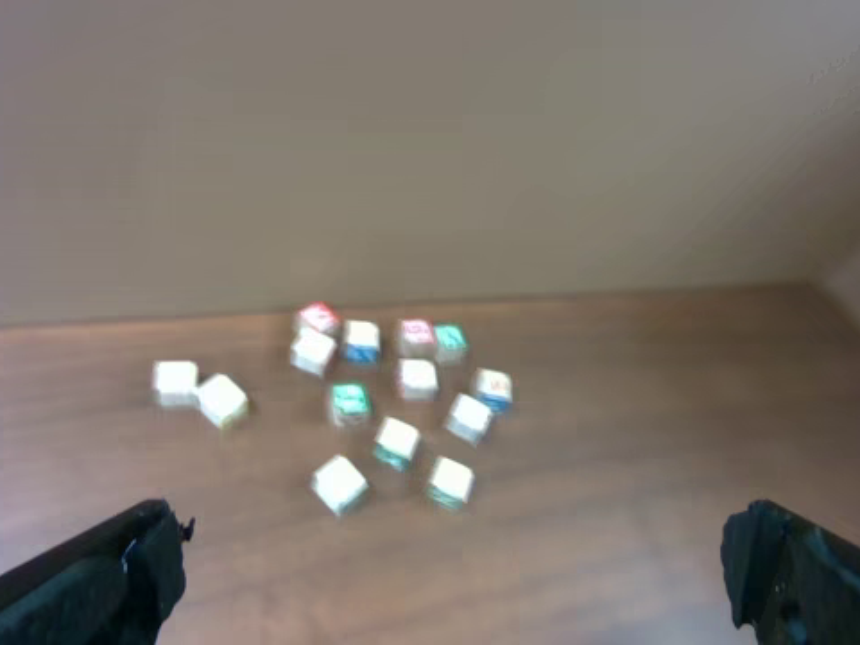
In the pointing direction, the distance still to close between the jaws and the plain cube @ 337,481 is 31.9 cm.
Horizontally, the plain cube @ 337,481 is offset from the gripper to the left.
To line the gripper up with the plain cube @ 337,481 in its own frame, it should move 11.0 cm to the left and 27.0 cm down.
